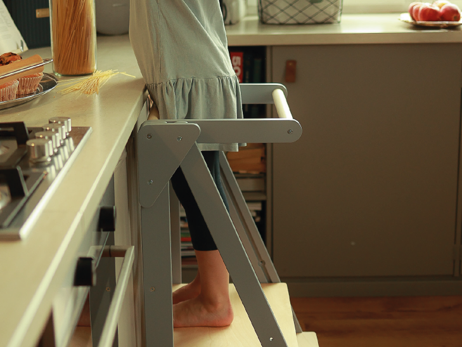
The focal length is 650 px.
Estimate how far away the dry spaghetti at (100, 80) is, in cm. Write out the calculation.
Endpoints: (60, 91), (134, 76)
Physical size ≈ 15.4 cm
Size in the image = √((134 - 60)² + (91 - 76)²) = 76 px
Depth = focal length × physical size / size in the image = 650 × 15.4 / 76 = 131.7 cm
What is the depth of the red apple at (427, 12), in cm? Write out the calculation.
Endpoints: (418, 12), (440, 12)
Physical size ≈ 7.7 cm
Size in the image = 440 - 418 = 22 px
Depth = focal length × physical size / size in the image = 650 × 7.7 / 22 = 227.5 cm
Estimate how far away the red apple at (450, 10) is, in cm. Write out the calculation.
Endpoints: (440, 12), (460, 12)
Physical size ≈ 6.9 cm
Size in the image = 460 - 440 = 20 px
Depth = focal length × physical size / size in the image = 650 × 6.9 / 20 = 224.2 cm
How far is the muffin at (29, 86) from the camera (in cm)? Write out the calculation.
Endpoints: (16, 96), (42, 73)
Physical size ≈ 6.4 cm
Size in the image = √((42 - 16)² + (96 - 73)²) = 35 px
Depth = focal length × physical size / size in the image = 650 × 6.4 / 35 = 118.9 cm
